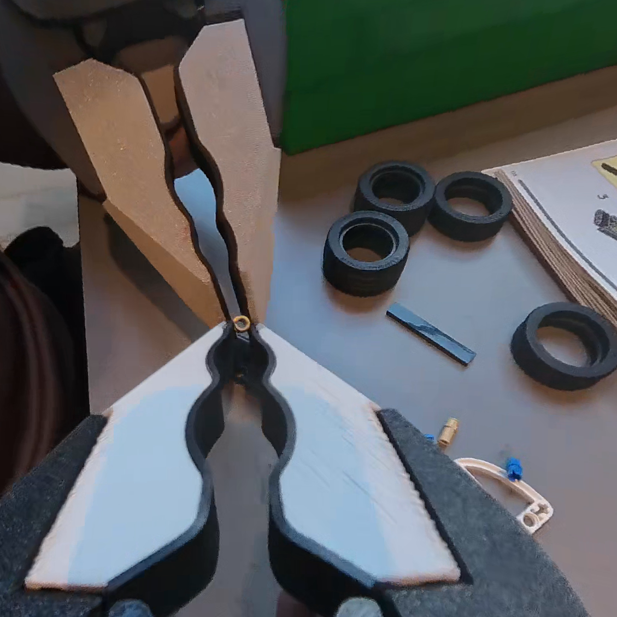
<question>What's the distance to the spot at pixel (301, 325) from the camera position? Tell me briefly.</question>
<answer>The depth of the spot at pixel (301, 325) is 0.238 meters.</answer>
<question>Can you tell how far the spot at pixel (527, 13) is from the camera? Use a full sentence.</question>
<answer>Relative to the camera, the spot at pixel (527, 13) sits at a depth of 0.303 meters.</answer>
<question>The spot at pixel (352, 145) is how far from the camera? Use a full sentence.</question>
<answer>In this image, the depth of the spot at pixel (352, 145) is roughly 0.324 meters.</answer>
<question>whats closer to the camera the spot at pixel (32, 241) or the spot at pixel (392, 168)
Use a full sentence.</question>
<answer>Looking at the spot at pixel (32, 241) and the spot at pixel (392, 168), what sits nearer the lens is the spot at pixel (392, 168).</answer>
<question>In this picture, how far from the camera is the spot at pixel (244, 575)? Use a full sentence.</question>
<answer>Measured from the camera, the spot at pixel (244, 575) is 0.165 meters away.</answer>
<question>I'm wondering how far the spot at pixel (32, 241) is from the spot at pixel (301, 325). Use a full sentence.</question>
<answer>The spot at pixel (32, 241) lies at a distance from the spot at pixel (301, 325) of about 0.294 meters.</answer>
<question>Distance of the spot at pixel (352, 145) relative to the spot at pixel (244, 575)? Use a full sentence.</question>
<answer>The estimated distance from the spot at pixel (352, 145) to the spot at pixel (244, 575) is 0.273 meters.</answer>
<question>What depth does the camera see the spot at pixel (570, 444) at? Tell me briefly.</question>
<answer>The spot at pixel (570, 444) sits 0.210 meters from the camera.</answer>
